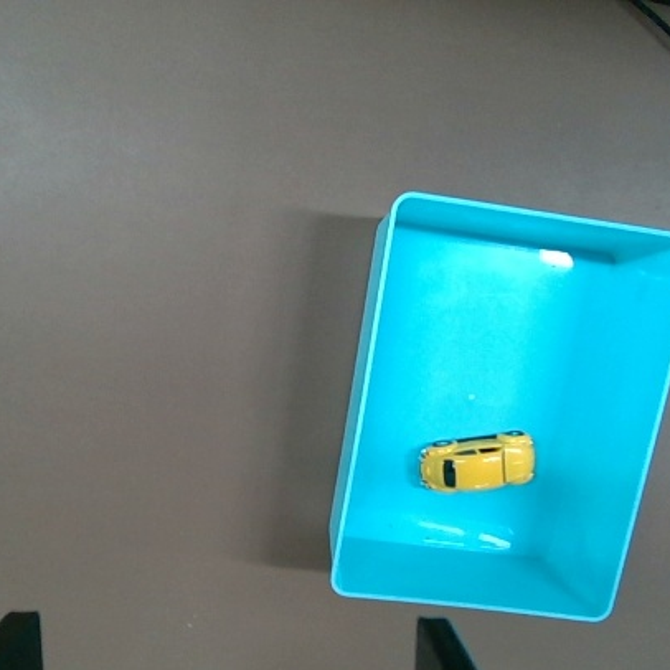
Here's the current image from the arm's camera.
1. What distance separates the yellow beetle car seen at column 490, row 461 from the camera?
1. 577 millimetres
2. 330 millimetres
1
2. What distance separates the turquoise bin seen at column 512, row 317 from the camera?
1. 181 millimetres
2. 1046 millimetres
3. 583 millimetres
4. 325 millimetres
3
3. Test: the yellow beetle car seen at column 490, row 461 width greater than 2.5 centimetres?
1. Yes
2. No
1
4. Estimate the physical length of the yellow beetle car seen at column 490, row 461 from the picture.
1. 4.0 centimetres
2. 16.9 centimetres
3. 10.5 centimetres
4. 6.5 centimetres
3
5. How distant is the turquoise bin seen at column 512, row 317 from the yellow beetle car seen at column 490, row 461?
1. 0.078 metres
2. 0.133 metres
2
